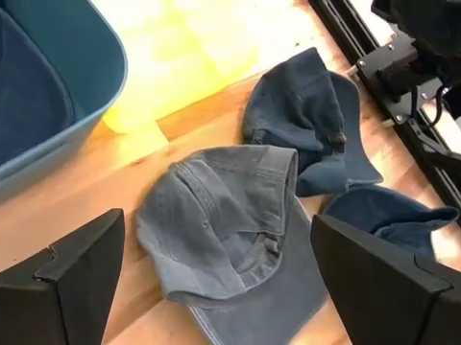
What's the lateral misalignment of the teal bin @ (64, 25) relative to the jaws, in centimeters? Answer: 12.9 cm left
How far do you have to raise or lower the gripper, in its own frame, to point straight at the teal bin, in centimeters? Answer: 8.6 cm up
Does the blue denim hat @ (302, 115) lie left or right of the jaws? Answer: right
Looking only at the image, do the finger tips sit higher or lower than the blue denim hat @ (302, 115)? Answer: lower
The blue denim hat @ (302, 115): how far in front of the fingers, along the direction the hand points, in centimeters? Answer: about 31.6 cm
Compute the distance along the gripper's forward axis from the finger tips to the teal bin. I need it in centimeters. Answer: about 19.4 cm
